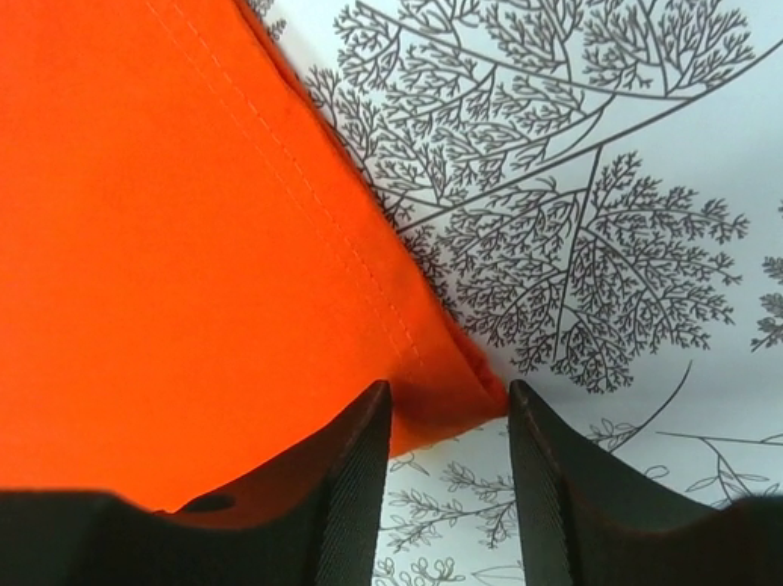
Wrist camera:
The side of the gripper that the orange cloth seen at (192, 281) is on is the left.
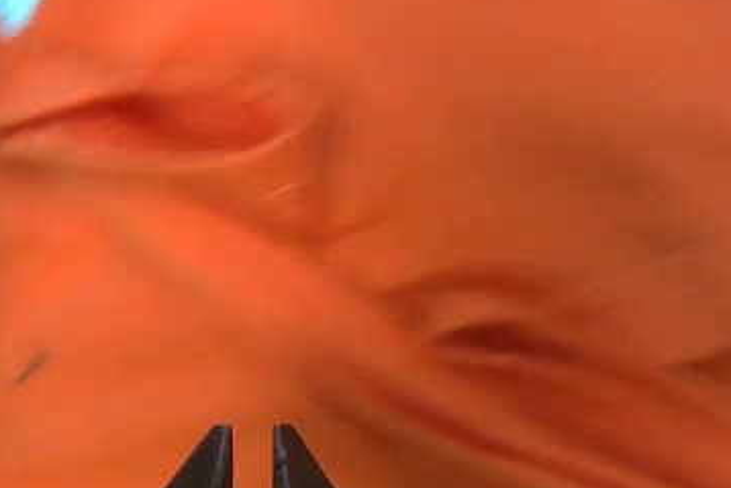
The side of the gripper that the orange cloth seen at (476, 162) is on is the right.
